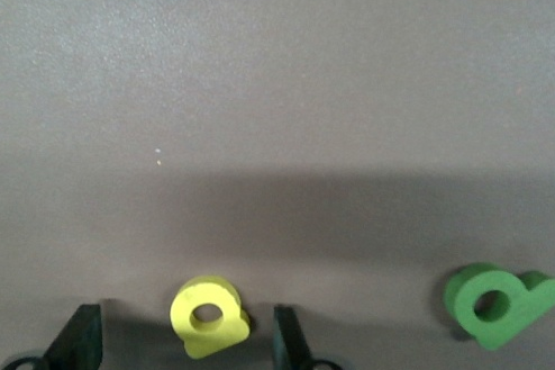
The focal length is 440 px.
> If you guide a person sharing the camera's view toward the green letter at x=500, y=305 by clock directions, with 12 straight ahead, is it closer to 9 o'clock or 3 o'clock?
3 o'clock
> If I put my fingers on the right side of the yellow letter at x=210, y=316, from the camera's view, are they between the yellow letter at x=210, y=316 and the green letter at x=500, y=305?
yes
